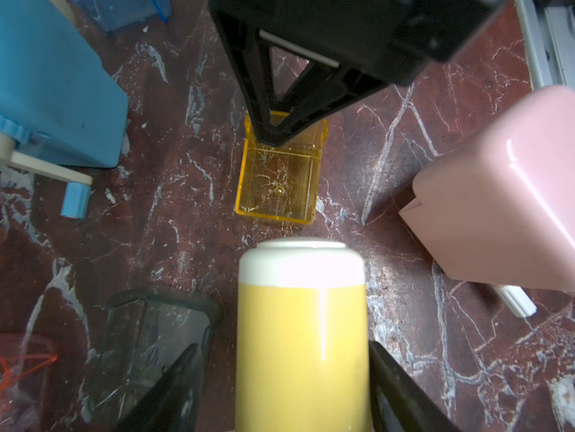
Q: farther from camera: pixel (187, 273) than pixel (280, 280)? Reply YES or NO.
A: YES.
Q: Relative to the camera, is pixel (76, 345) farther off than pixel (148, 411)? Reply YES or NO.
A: YES.
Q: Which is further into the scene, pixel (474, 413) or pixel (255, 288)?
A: Pixel (474, 413).
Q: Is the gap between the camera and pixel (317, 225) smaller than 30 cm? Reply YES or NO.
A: YES.
